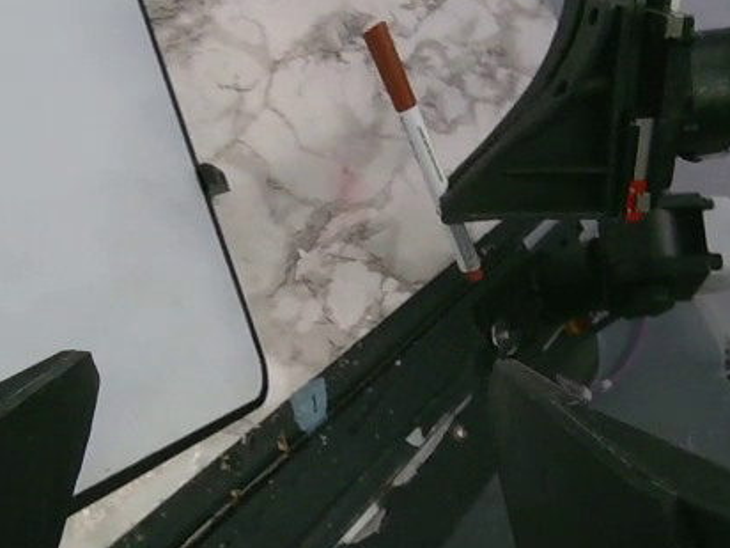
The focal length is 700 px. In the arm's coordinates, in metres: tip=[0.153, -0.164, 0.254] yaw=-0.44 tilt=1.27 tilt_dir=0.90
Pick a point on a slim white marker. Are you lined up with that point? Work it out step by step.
Slim white marker: at (376, 39)
Spot straight below the gripper: (1, 456)
Error right in the image ≈ 0.095 m
Error up in the image ≈ 0.175 m
Image right, in the arm's axes = (cos(yaw), sin(yaw)) = (cos(-0.44), sin(-0.44)) = (0.905, -0.426)
Image up, in the arm's axes = (-sin(yaw), cos(yaw)) = (0.426, 0.905)
Move = error right × image right + error up × image up = 0.095 × (0.905, -0.426) + 0.175 × (0.426, 0.905) = (0.161, 0.118) m
Goal = tip + move = (0.153, -0.164) + (0.161, 0.118) = (0.314, -0.046) m
Length of the move = √(0.161² + 0.118²) = 0.200 m
Lined up (within 0.02 m)? 0.200 ≥ 0.02, so no
